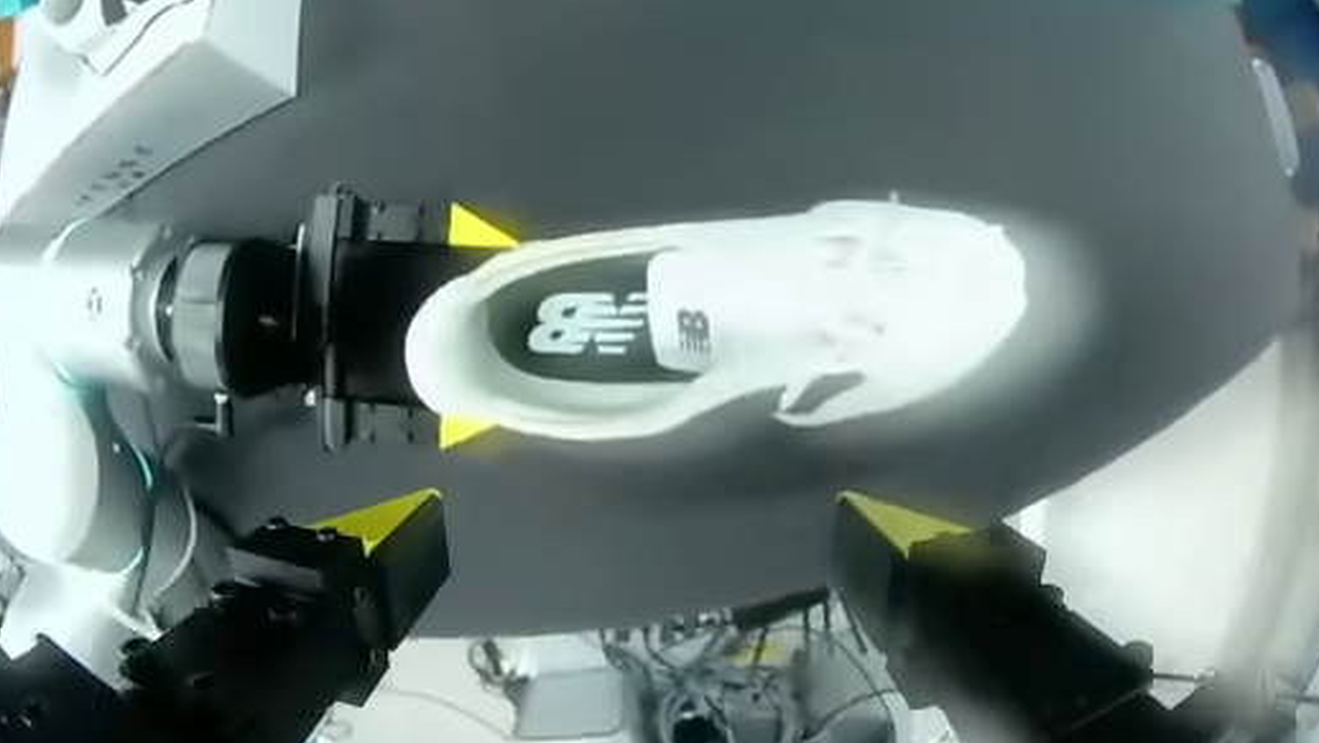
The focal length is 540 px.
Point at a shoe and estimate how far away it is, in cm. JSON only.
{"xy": [848, 312], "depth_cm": 19.5}
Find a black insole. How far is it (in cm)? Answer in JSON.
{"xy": [570, 325], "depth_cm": 24.2}
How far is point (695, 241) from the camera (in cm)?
20.4
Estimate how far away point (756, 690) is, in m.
0.877
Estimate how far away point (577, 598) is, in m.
0.287
